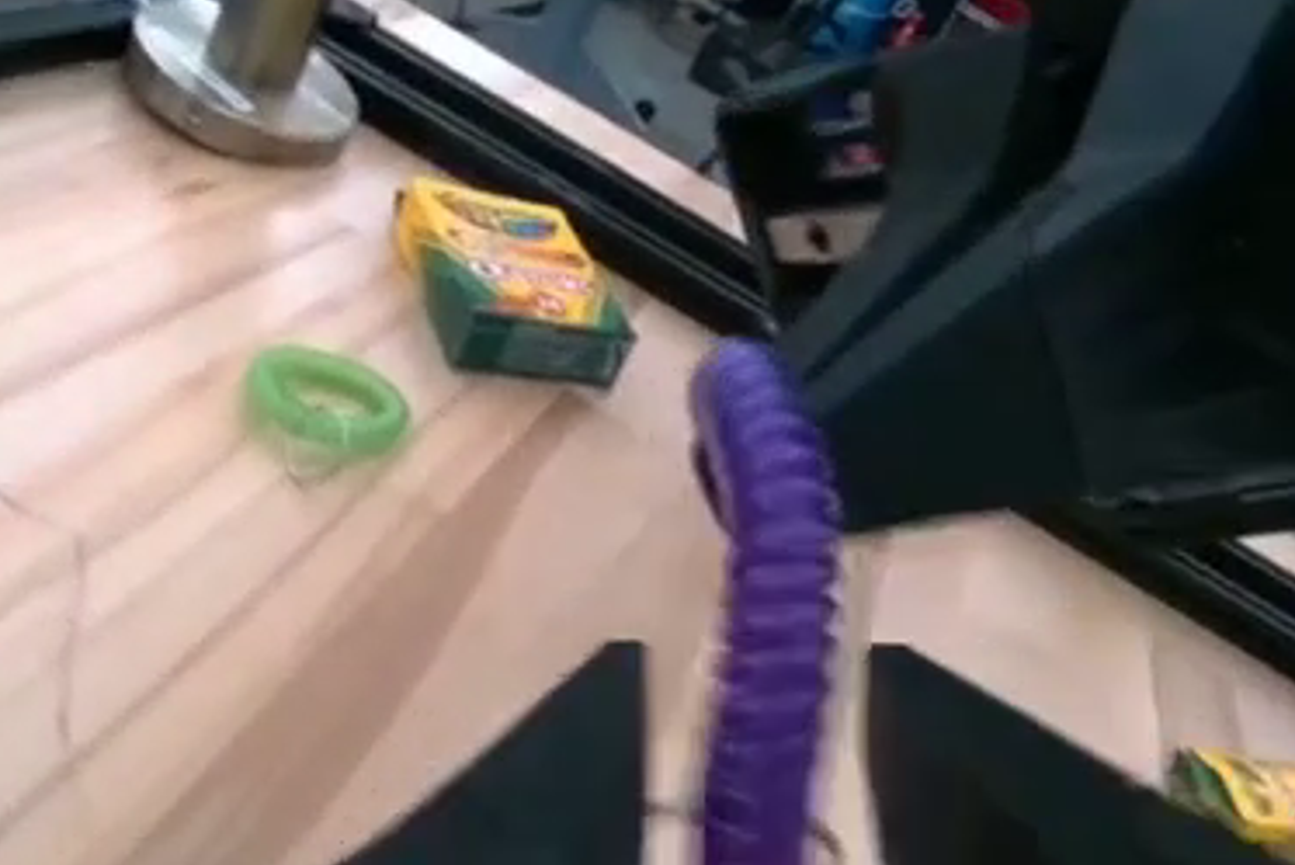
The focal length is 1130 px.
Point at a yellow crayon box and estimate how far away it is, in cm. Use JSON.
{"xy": [522, 307], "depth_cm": 42.8}
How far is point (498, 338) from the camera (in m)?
0.425
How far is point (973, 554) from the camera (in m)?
0.495
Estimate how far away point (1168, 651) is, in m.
0.508
